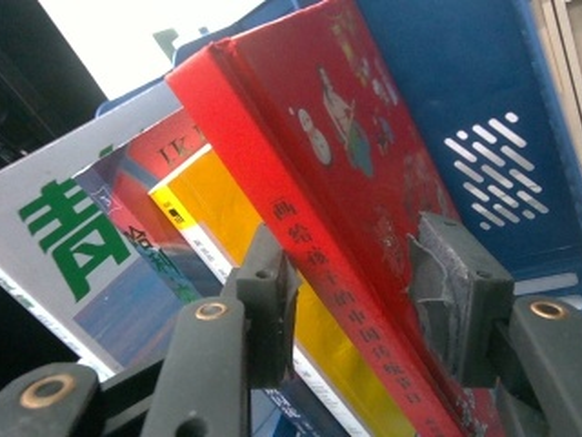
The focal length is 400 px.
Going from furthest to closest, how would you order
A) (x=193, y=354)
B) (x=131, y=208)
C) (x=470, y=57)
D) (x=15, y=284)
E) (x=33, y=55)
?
(x=33, y=55) → (x=470, y=57) → (x=15, y=284) → (x=131, y=208) → (x=193, y=354)

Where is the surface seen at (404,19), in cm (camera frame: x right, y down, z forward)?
(7.0, -12.3, 23.8)

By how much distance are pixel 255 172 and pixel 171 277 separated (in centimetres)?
10.7

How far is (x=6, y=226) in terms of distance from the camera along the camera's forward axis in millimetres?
191

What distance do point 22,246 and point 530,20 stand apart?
10.71 inches

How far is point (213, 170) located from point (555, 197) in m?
0.240

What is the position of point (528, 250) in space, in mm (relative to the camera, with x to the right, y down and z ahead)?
(187, 25, 297)

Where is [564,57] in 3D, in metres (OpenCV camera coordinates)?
(0.860, -0.507, 1.175)

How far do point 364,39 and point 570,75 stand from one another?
134.0cm

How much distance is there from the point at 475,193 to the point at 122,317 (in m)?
0.250

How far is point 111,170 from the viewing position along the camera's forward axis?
157mm

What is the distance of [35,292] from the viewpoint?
196 mm

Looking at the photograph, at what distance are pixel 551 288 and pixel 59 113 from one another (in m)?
1.555

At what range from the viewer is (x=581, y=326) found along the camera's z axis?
2.38 inches

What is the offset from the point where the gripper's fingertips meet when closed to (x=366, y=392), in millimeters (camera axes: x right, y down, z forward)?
(26, 92, 111)

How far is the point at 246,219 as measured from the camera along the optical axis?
0.181 meters

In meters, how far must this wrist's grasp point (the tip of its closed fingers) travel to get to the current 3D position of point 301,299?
0.095

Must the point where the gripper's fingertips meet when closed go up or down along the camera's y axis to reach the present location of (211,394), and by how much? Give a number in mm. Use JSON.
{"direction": "down", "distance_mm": 17}

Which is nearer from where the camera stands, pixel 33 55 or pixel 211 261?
pixel 211 261

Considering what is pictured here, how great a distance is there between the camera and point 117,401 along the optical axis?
6.7 centimetres

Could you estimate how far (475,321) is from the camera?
7.2cm

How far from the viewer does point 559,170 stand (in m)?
0.255

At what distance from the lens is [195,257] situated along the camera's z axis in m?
0.176

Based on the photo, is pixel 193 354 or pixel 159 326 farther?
pixel 159 326

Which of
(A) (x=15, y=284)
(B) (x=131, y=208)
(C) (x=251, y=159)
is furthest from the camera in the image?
(A) (x=15, y=284)

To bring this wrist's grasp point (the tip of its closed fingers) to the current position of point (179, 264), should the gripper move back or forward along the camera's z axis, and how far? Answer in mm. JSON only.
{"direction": "forward", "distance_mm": 59}
